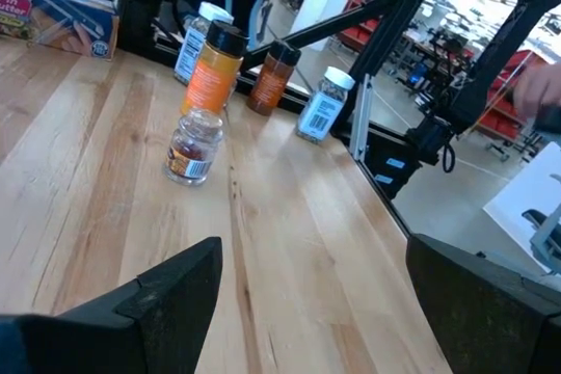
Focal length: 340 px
Query: If a vertical line swept across the image from right to left, which would it hit last: the white-capped jar seen at column 324, row 105 or the orange-filled bottle seen at column 222, row 51?
Result: the orange-filled bottle
Query: Suppose a coordinate system puts the white-capped jar seen at column 324, row 105 at a lower x than the orange-filled bottle seen at column 222, row 51. Toward which image side, right or left, does x increase?
Result: left
